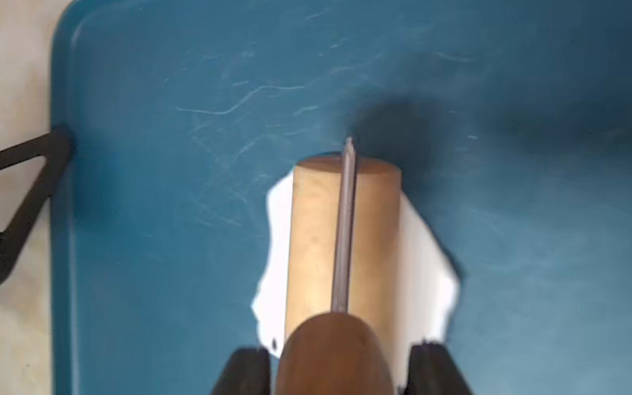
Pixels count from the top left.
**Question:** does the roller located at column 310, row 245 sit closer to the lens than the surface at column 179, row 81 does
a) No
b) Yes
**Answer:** b) Yes

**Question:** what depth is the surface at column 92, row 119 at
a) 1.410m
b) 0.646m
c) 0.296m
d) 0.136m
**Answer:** c) 0.296m

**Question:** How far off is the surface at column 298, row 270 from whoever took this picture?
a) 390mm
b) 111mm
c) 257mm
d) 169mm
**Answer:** d) 169mm

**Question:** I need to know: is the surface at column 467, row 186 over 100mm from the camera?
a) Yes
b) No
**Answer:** a) Yes

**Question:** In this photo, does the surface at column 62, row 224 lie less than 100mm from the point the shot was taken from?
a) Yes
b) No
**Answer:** b) No

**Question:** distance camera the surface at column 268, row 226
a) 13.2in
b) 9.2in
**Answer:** b) 9.2in

